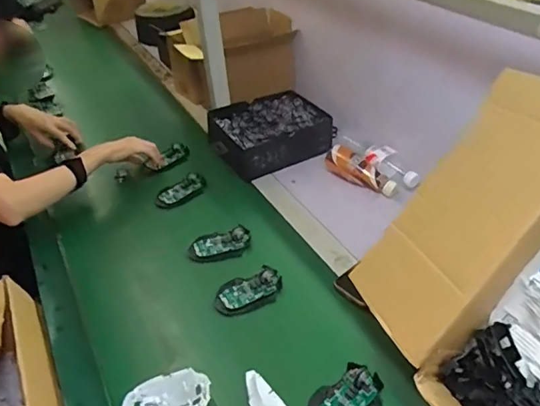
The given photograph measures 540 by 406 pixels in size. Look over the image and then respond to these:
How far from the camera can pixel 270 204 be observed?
3.344ft

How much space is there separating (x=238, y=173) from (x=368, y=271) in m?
0.488

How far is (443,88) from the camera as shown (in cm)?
110.4

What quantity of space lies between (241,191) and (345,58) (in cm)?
44.8

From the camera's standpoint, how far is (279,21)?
4.318 ft

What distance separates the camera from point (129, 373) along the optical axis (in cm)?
77.4

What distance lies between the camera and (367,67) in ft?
3.959

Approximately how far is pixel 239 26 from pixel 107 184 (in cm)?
48.3

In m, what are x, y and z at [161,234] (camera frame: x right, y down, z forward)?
(-0.211, 0.061, 0.976)

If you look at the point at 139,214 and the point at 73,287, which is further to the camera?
the point at 139,214

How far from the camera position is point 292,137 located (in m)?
1.075

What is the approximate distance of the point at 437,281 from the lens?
0.556 metres

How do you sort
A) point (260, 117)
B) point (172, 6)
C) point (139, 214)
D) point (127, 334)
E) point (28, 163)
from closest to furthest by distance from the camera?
point (127, 334) < point (139, 214) < point (260, 117) < point (28, 163) < point (172, 6)

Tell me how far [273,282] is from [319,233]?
152mm

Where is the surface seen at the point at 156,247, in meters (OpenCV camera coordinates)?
(-0.213, 0.083, 0.945)

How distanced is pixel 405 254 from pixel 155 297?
451mm

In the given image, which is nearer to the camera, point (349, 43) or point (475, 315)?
point (475, 315)

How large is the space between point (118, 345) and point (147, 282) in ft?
0.393

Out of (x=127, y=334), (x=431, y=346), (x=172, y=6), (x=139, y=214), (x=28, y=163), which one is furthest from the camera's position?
(x=172, y=6)

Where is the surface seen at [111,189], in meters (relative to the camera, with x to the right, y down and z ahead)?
(-0.354, -0.029, 1.130)

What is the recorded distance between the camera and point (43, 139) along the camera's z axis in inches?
49.09

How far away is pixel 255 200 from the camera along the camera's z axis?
1028 mm
